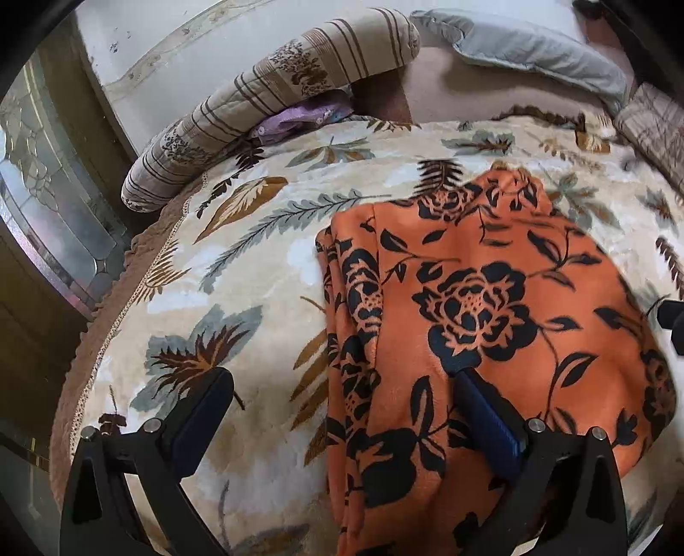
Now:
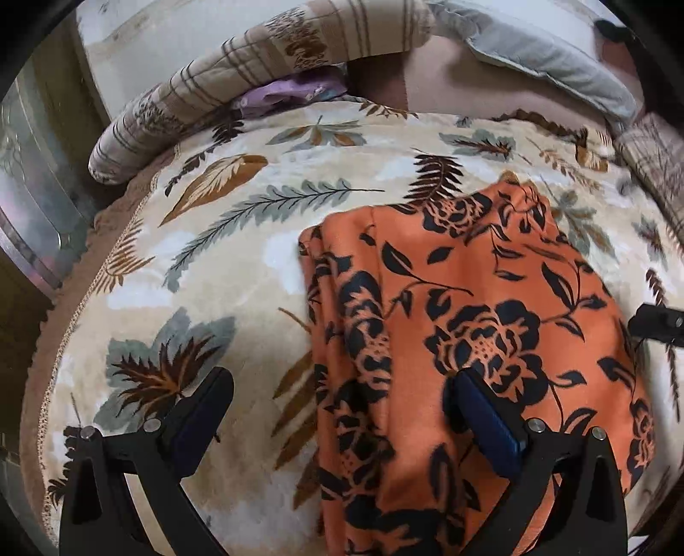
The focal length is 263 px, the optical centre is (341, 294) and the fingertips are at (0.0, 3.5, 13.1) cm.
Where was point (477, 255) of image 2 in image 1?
[465, 230]
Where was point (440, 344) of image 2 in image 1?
[430, 300]
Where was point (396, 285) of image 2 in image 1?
[392, 260]
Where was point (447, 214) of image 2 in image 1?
[441, 203]
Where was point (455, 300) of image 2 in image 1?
[446, 269]
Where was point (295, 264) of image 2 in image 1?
[314, 262]
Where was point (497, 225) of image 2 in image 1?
[486, 205]
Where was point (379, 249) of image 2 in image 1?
[378, 235]
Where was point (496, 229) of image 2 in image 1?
[485, 209]
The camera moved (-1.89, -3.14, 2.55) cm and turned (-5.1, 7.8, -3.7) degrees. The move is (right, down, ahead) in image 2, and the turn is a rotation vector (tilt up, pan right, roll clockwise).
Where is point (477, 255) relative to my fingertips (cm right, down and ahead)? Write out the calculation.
Same point in image 1: (465, 230)
Lens distortion: large, but it mostly cancels out here
Corrected for the turn = (465, 230) rotated by (5.1, -7.8, 3.7) degrees = (430, 216)
Disparity in x = 430 − 477 = -47 px
Pixels from centre = 430 − 341 = 89 px
Depth = (focal length × move right − pixels from centre × move ahead) / disparity = (263 × (-1.89) − 89 × 2.55) / (-47) = (-497.07 − 226.95) / (-47) = -724.02 / (-47) = 15.4 cm
Right of the camera ≈ 8.9 cm
Down from the camera ≈ -2.5 cm
Offset = (right, down, depth) − fingertips = (8.9, -2.5, 15.4) − (0.0, 3.5, 13.1) = (8.9, -6.0, 2.3) cm
Would closing now pinch that exact spot? no
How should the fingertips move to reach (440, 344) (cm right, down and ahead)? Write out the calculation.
Same point in image 1: (430, 300)
Lens distortion: small
Corrected for the turn = (430, 300) rotated by (5.1, -7.8, 3.7) degrees = (392, 281)
Disparity in y = 281 − 344 = -63 px
Pixels from centre = 281 − 294 = -13 px
Depth = (focal length × move down − pixels from centre × move ahead) / disparity = (263 × (-3.14) − (-13) × 2.55) / (-63) = (-825.82 − (-33.15)) / (-63) = -792.67 / (-63) = 12.6 cm
Right of the camera ≈ 5.1 cm
Down from the camera ≈ 2.6 cm
Offset = (right, down, depth) − fingertips = (5.1, 2.6, 12.6) − (0.0, 3.5, 13.1) = (5.1, -0.9, -0.5) cm
Would closing now pinch that exact spot? no
